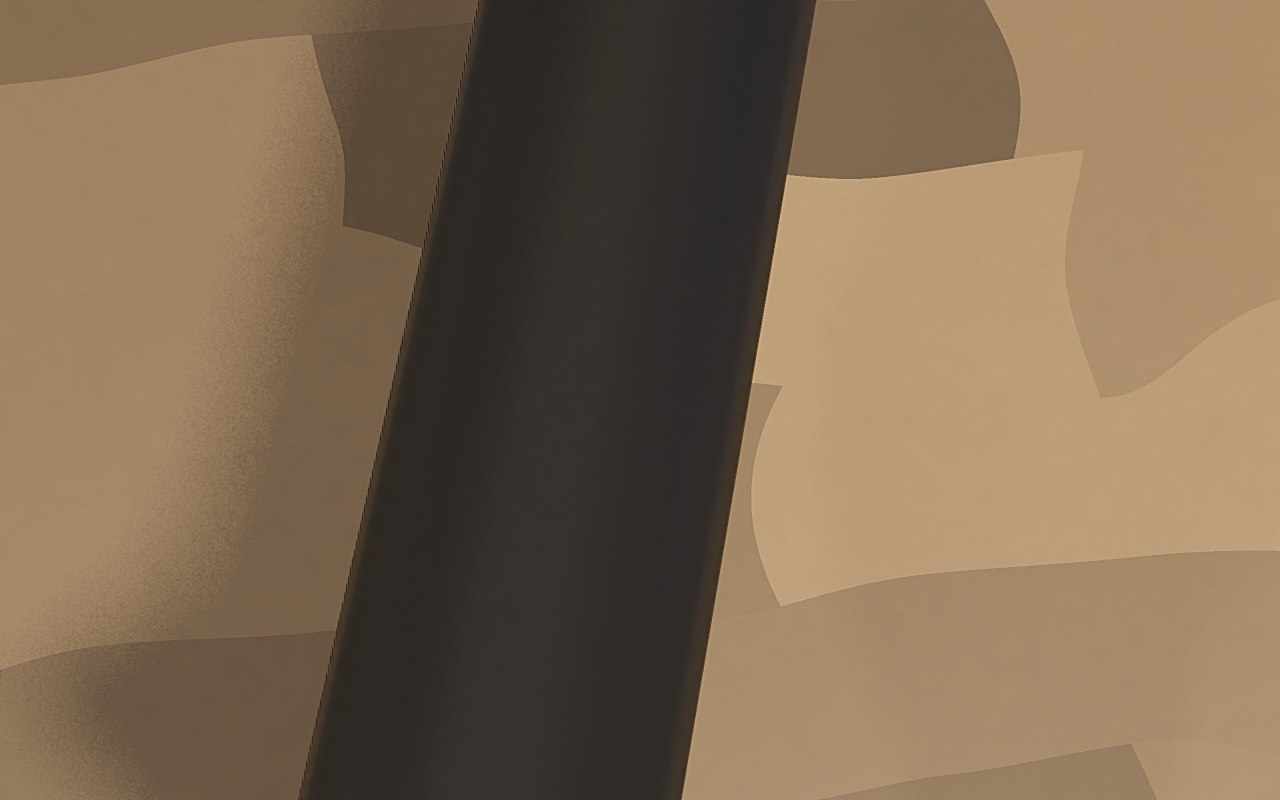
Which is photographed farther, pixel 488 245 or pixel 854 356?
pixel 854 356

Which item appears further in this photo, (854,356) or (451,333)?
(854,356)

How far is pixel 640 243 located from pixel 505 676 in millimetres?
56

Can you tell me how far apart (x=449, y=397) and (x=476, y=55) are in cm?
5.1

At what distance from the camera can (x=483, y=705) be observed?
0.394 meters

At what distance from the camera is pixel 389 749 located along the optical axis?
394mm

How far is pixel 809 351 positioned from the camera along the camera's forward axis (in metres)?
0.689

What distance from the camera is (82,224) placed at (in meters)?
0.693

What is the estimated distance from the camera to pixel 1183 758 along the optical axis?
678 millimetres

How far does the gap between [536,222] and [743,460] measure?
0.864 feet

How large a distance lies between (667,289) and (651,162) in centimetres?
1.6

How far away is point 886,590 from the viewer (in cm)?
68.2

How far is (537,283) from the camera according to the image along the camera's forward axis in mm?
421

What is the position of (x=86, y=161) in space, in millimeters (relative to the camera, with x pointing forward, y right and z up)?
(695, -99, 43)

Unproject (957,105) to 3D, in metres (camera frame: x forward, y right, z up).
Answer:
(0.696, 0.057, 0.053)

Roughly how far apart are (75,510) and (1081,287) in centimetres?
18.3

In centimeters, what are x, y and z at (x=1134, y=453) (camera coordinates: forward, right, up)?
(68.6, 8.8, -0.9)

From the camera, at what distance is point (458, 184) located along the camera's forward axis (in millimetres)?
438

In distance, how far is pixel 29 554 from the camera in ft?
2.241

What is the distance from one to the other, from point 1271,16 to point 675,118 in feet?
0.948
